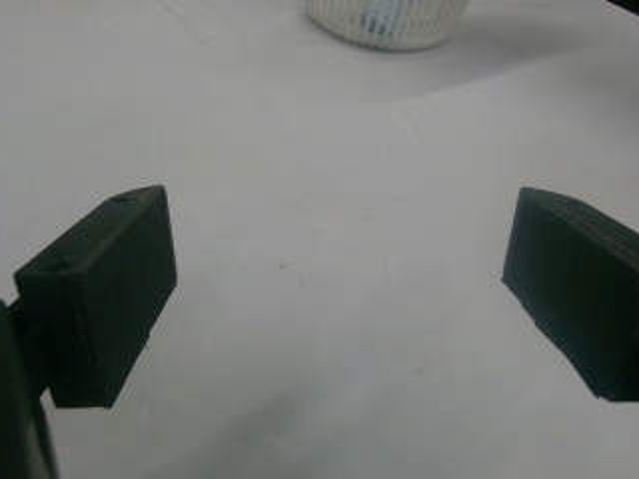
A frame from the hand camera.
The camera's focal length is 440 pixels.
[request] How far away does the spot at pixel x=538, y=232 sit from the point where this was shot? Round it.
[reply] Roughly 9 cm from the viewpoint.
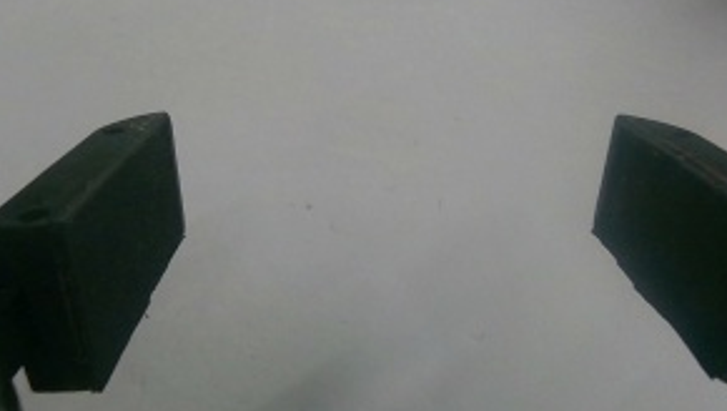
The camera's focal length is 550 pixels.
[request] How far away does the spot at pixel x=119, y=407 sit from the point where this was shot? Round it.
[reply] Roughly 13 cm from the viewpoint.
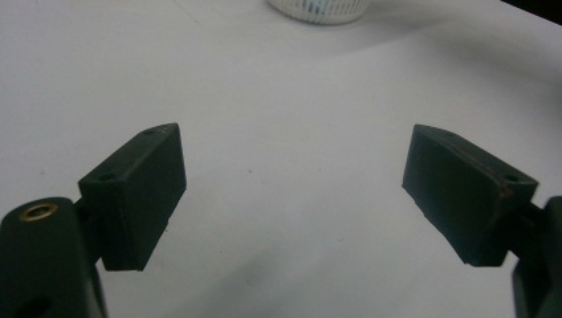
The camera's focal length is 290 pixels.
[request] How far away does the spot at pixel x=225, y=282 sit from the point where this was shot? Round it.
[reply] Roughly 13 cm from the viewpoint.
